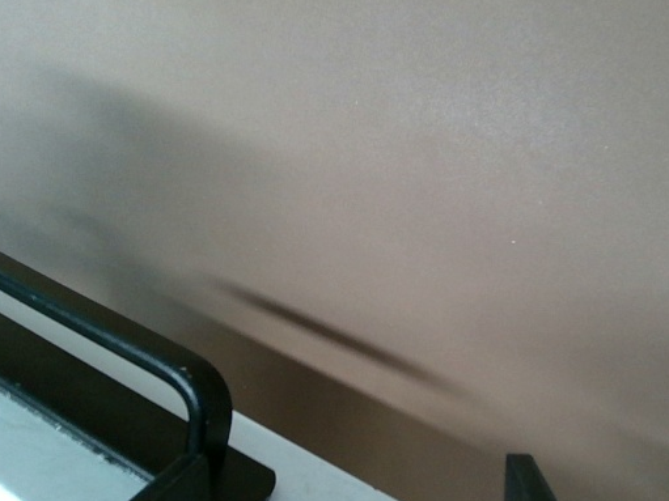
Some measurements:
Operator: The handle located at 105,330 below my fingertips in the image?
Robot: no
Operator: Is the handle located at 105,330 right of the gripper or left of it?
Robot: left
